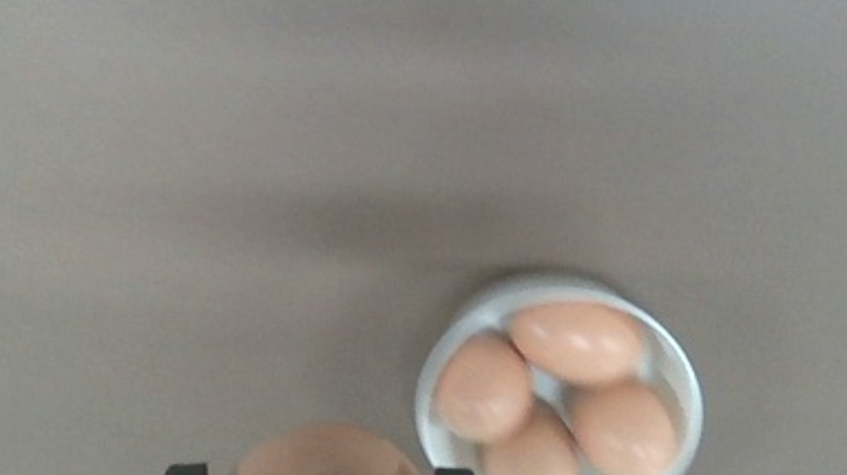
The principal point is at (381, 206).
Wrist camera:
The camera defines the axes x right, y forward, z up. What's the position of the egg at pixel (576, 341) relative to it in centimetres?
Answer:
8.2, 35.9, -5.7
